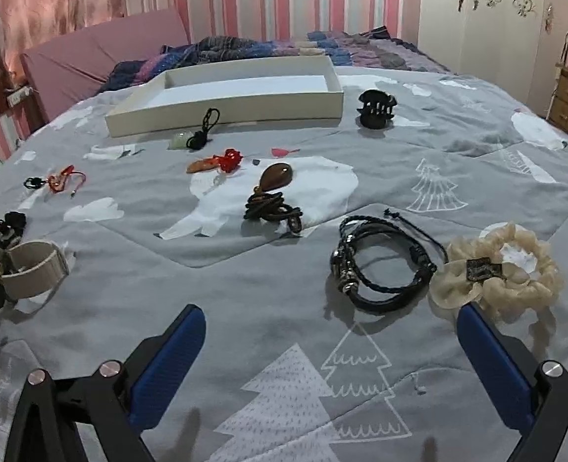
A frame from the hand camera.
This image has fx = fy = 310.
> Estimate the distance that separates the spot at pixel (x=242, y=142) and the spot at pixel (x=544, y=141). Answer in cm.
40.3 cm
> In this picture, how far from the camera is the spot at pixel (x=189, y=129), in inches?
14.2 in
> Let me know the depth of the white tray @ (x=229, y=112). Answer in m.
0.350 m
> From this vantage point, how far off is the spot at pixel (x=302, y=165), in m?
0.272 m
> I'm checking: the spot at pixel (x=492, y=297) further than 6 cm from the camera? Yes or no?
yes
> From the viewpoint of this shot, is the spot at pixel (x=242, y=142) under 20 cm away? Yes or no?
no
